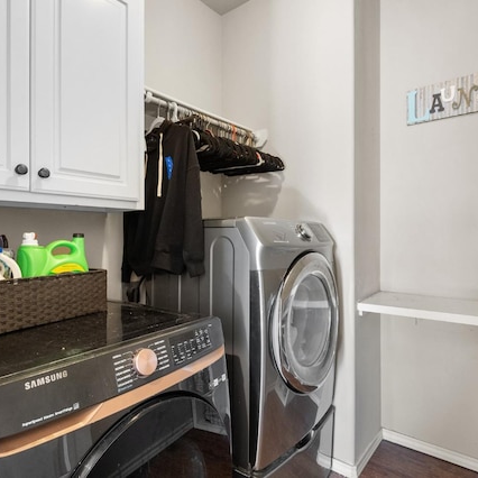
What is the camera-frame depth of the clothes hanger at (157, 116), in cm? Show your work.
Edge pixels: (163, 109), (146, 130)
Physical size across the line of sight ≈ 14.1 cm
Size in pixels = √((163 − 146)² + (130 − 109)²) = 27 px
Focal length ≈ 340 px
Distance = focal length × physical size / size in pixels = 340 × 14.1 / 27 = 177.6 cm
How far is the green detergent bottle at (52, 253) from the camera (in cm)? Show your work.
Edge pixels: (15, 257), (85, 249)
Physical size across the line of sight ≈ 24.6 cm
Size in pixels = √((85 − 15)² + (257 − 249)²) = 70 px
Distance = focal length × physical size / size in pixels = 340 × 24.6 / 70 = 119.5 cm
